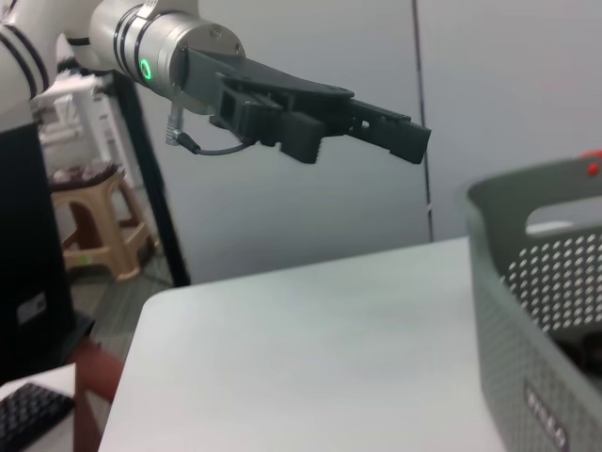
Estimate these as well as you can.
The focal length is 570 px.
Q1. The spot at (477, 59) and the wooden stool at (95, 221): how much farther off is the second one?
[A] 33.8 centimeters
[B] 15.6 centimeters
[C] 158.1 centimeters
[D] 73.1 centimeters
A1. [C]

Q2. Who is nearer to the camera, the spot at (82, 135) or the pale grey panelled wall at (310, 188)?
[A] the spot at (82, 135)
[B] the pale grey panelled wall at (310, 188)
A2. [B]

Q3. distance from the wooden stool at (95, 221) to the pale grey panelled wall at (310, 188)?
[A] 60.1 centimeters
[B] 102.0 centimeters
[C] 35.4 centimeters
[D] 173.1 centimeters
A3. [D]

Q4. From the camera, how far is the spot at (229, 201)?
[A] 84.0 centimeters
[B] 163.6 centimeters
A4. [A]

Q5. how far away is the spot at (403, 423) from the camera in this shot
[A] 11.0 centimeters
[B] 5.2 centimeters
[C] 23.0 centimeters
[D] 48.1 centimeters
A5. [D]

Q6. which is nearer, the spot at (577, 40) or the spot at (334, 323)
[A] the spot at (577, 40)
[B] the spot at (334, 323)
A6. [B]

